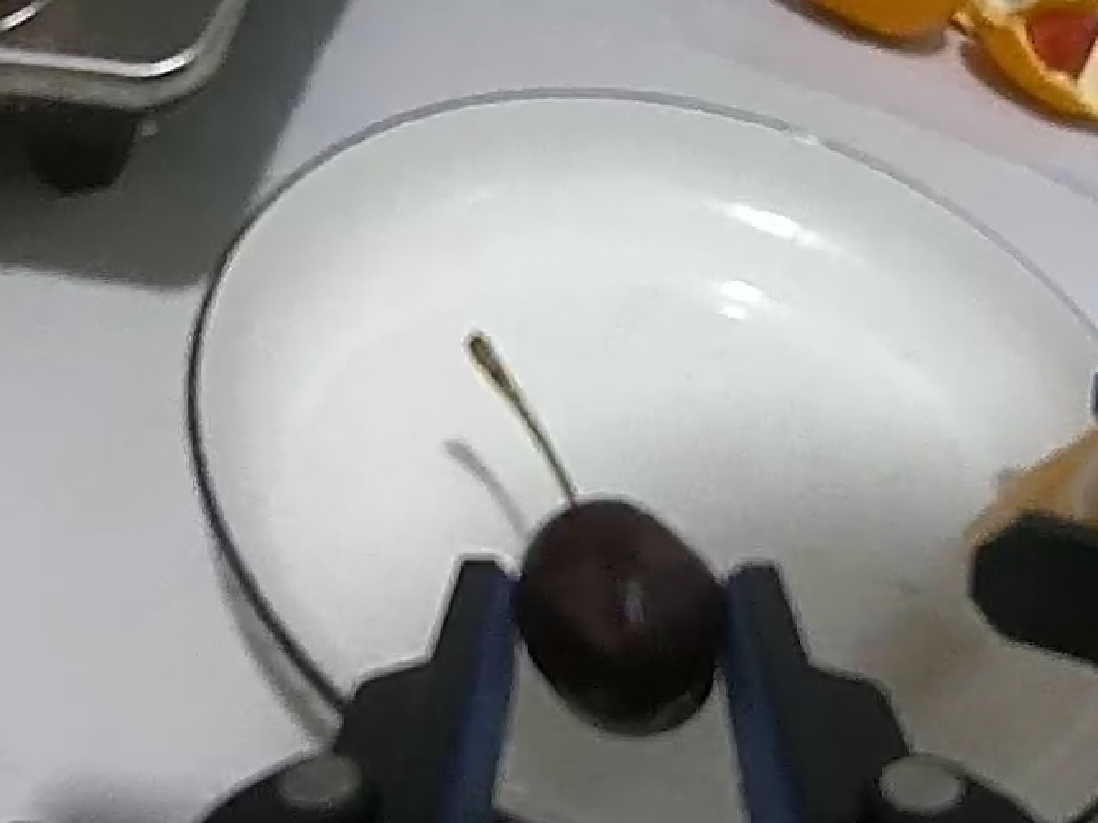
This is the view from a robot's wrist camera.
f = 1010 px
(1) If a crop box centered on the dark cherry @ (621, 637) were slid until it was centered on the orange segment @ (1090, 469), would it slide right or left?
Solution: right
(2) Which direction, right or left, would the dark cherry @ (621, 637) need to go to end up on the other side of the orange segment @ (1090, 469) as seen by the camera?
Solution: right
(3) The white plate @ (786, 272) never gets reached by a sideways scan starting at the image centre if the scan goes which way, right or left?
Solution: left
